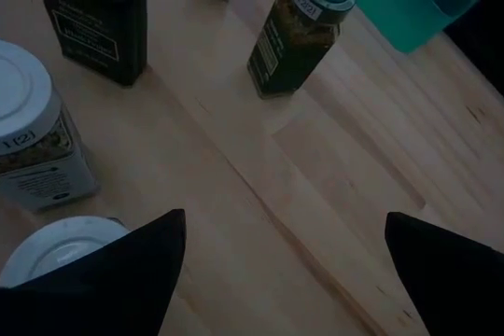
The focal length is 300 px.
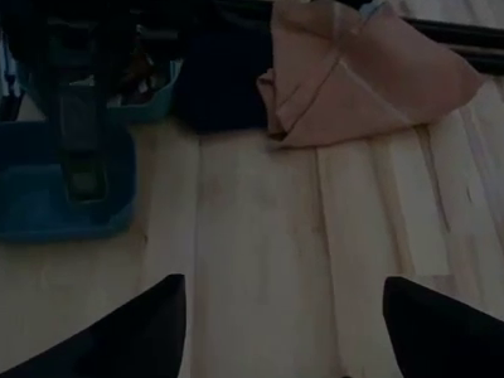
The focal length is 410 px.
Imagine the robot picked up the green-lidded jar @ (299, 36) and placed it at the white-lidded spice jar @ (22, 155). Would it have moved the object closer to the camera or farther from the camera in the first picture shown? closer
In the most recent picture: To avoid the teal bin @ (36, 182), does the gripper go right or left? right
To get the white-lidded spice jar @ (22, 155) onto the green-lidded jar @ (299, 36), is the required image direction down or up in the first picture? up
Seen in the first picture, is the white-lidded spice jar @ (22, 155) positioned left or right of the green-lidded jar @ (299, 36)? left
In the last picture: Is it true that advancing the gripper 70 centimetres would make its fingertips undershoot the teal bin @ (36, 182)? no
